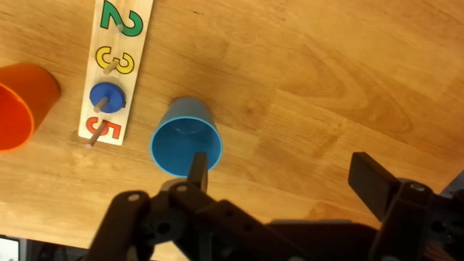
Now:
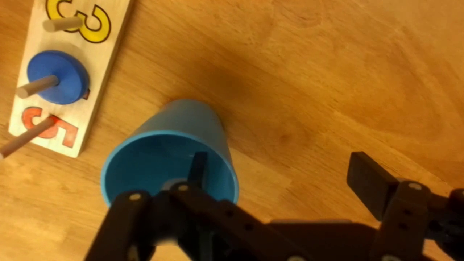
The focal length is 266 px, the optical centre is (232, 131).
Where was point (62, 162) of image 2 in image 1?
[110, 150]
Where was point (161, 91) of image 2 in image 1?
[167, 95]
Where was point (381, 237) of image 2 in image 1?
on the gripper
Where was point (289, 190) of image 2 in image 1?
[259, 144]
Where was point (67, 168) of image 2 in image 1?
[114, 153]
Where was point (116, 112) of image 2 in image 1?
[141, 112]
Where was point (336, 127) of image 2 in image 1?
[280, 99]
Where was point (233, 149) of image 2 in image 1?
[218, 124]
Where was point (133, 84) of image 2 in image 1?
[149, 93]
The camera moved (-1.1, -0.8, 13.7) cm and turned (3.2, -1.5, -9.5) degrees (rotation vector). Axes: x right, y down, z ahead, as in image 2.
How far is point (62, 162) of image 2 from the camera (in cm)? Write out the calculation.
In image 1: (110, 150)
Lens distortion: small
With the camera's turn undone = (110, 150) rotated by (-3.2, 1.5, 9.5) degrees = (115, 145)
Parallax in x = 115 - 62 = 53 px
Pixels from centre = 115 - 232 = -117 px
Depth = (focal length × move right - pixels from centre × move ahead) / parallax = (266 × (-1.1) - (-117) × 13.7) / 53 = (-292.6 - (-1602.9)) / 53 = 1310.3 / 53 = 24.7 cm
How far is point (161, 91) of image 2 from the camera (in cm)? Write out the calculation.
In image 1: (167, 95)
Lens distortion: small
With the camera's turn undone = (167, 95) rotated by (-3.2, 1.5, 9.5) degrees = (180, 101)
Parallax in x = 180 - 161 = 19 px
Pixels from centre = 180 - 232 = -52 px
Depth = (focal length × move right - pixels from centre × move ahead) / parallax = (266 × (-1.1) - (-52) × 13.7) / 19 = (-292.6 - (-712.4)) / 19 = 419.8 / 19 = 22.1 cm
